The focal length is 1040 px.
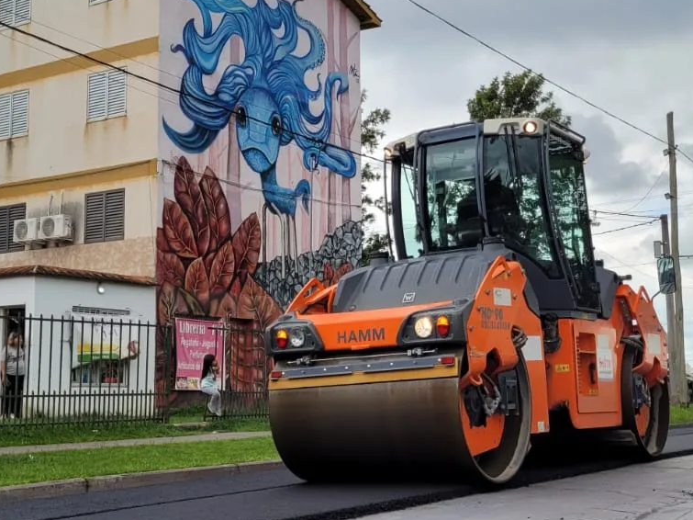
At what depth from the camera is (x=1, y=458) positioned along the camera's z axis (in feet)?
38.2

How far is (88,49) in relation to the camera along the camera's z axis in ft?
85.8

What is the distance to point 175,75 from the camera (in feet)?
83.3

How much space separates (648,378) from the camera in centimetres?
1183

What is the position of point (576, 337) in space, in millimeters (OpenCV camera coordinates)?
(2206, 743, 9948)

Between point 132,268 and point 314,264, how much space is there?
22.5 ft

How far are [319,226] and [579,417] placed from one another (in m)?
21.0

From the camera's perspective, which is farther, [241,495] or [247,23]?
[247,23]

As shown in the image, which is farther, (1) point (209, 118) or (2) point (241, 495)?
(1) point (209, 118)

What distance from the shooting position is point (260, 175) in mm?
28155

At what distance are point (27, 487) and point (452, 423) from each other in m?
3.91

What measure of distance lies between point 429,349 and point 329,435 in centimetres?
111

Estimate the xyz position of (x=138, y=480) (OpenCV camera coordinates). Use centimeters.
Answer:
(-204, 215, 1015)

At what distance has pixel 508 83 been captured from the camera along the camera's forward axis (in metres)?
30.4

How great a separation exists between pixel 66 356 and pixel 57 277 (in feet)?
8.90

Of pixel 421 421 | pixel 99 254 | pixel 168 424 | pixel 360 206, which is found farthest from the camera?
pixel 360 206

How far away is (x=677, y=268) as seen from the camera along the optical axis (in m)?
26.8

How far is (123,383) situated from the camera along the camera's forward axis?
680 inches

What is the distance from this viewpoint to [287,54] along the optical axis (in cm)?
2928

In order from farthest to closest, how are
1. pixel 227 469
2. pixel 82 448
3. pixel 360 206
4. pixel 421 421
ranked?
pixel 360 206
pixel 82 448
pixel 227 469
pixel 421 421

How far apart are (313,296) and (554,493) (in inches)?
109

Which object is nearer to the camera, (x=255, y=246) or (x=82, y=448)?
(x=82, y=448)

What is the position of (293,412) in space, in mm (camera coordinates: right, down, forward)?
(-440, 1257, 8584)
